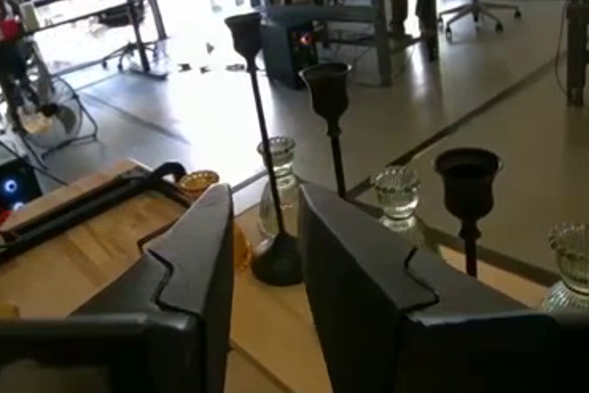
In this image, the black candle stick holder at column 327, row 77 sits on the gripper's right.
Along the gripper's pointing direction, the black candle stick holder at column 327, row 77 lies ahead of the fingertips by 217 mm.
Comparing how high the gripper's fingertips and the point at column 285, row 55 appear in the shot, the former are lower.
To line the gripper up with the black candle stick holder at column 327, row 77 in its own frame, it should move 52 mm right and 32 mm down.
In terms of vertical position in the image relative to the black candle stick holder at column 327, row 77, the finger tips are further down.
